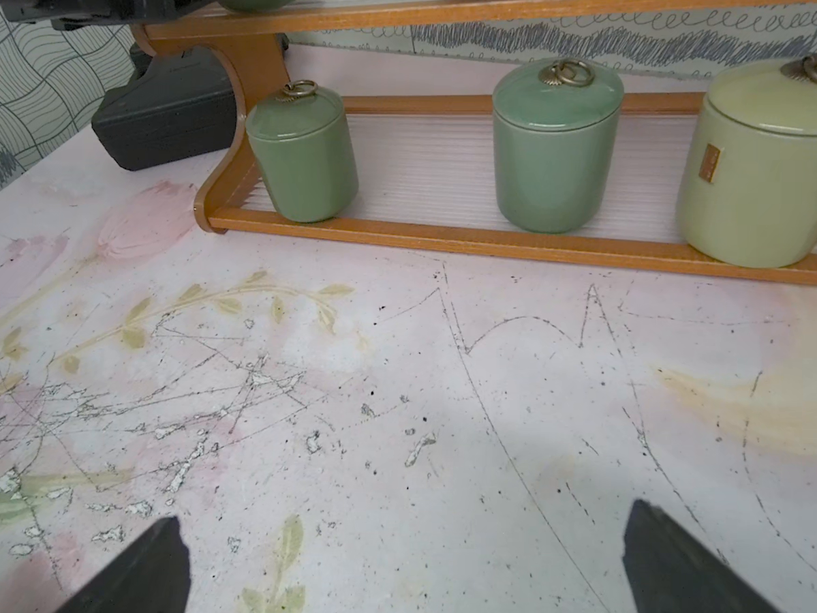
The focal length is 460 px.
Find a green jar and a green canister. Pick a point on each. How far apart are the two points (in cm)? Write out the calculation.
Green jar: pixel (557, 102), depth ~ 27.4 cm
Green canister: pixel (298, 130), depth ~ 32.0 cm
Offset in the image plane ~ 16.5 cm
Depth offset = 32.0 - 27.4 = 4.6 cm
Total distance = sqrt(offset in the image plane**2 + depth offset**2) = sqrt(16.5**2 + 4.6**2) = 17.1 cm
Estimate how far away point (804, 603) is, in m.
0.200
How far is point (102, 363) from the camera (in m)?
0.354
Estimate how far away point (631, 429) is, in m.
0.257
